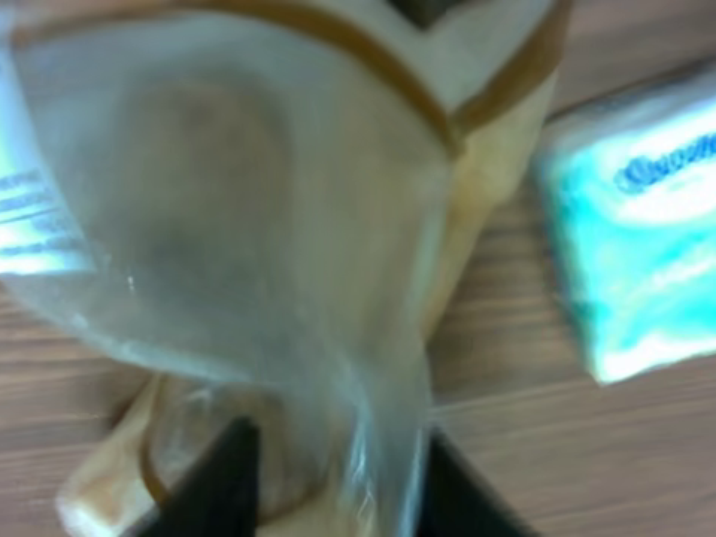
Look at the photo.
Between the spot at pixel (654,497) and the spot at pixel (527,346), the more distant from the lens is the spot at pixel (654,497).
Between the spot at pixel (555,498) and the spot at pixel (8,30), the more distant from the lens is the spot at pixel (555,498).
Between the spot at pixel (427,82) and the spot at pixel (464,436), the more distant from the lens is the spot at pixel (464,436).
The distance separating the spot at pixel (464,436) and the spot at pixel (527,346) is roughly 5 centimeters.
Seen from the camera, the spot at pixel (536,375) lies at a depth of 18 centimeters.
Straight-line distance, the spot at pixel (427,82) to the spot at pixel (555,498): 20 centimeters.
